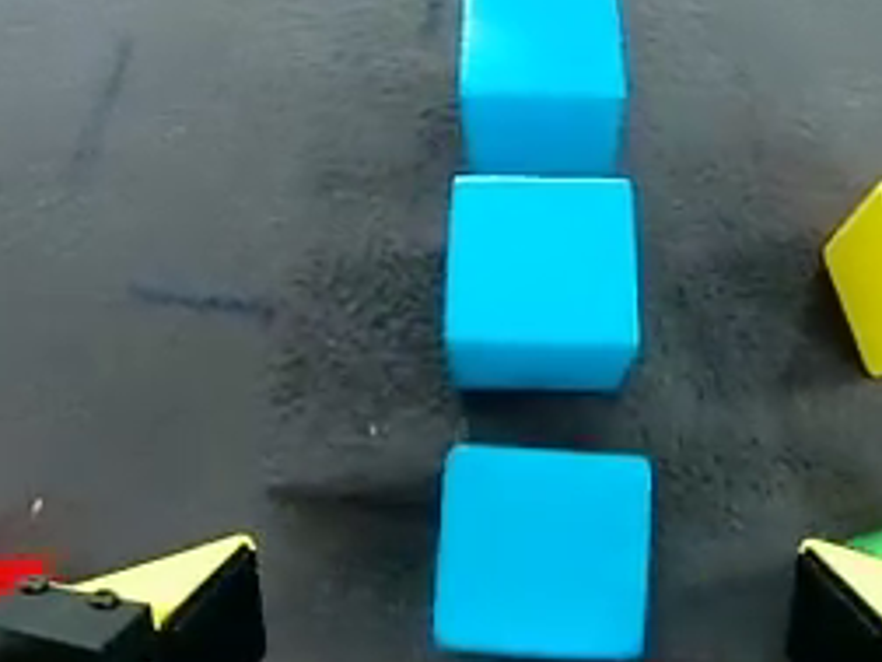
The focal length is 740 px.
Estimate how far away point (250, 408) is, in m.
0.14
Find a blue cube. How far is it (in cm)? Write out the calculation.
Location: (547, 530)
Edge pixels: (437, 547), (647, 560)
Apparent size = √((647 − 437)² + (560 − 547)²) = 210 px
Real size ≈ 3.0 cm
Distance from the camera = focal length × real size ÷ apparent size = 740 × 3.0 ÷ 210 = 10.6 cm
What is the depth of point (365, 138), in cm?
16.2
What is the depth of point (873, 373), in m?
0.14
